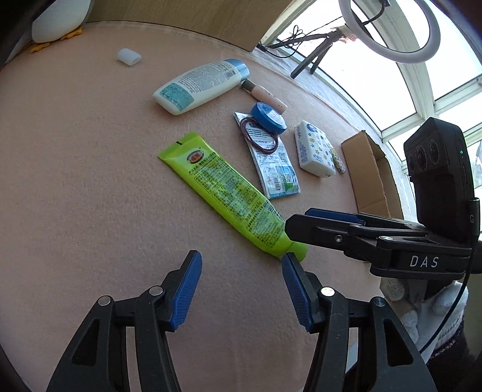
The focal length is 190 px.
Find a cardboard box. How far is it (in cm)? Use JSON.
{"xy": [375, 191], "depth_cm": 26.9}
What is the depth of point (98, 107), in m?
0.118
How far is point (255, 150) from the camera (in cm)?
18.8
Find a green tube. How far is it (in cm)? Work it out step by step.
Location: (240, 203)
Edges: (222, 216), (251, 184)
Apparent span = sqrt((251 - 222)^2 + (216 - 184)^2) = 43 px
Actual span ≈ 3.8 cm
Distance from the camera = focal length * actual span / apparent span = 190 * 3.8 / 43 = 16.8 cm
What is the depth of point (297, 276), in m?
0.092
